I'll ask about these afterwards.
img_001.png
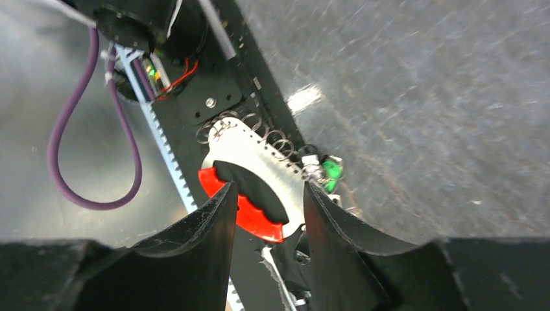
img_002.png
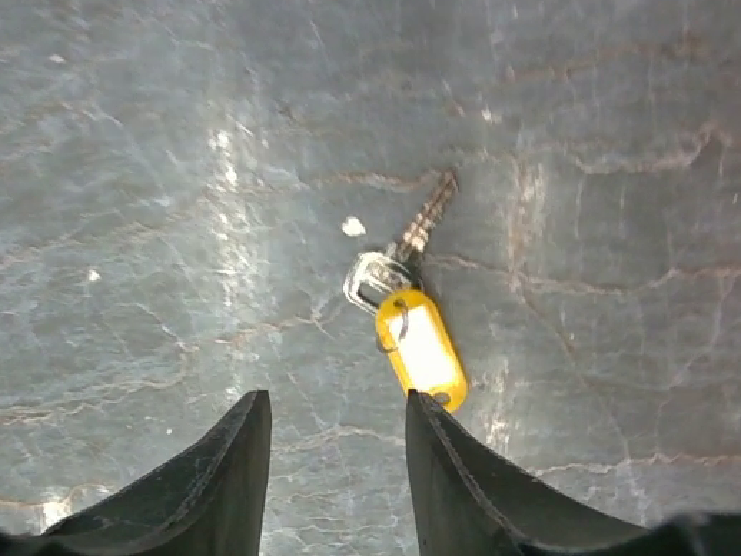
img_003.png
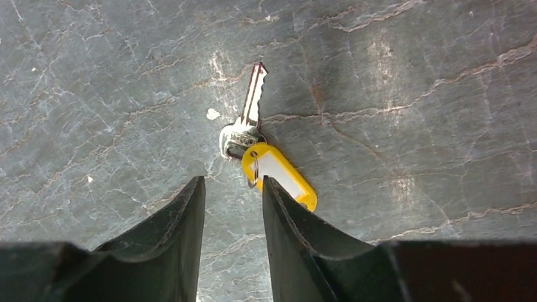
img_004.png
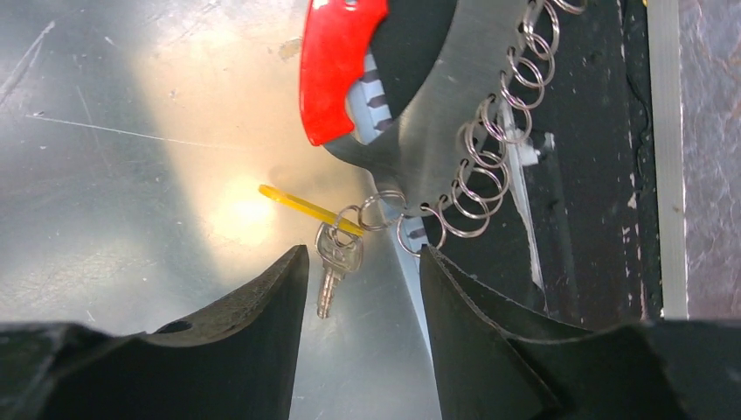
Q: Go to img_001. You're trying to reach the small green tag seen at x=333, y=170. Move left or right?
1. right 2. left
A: 1.
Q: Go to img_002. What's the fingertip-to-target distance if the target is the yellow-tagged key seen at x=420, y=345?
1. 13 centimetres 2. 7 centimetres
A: 2.
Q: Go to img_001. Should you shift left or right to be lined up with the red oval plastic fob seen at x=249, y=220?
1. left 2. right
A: 1.
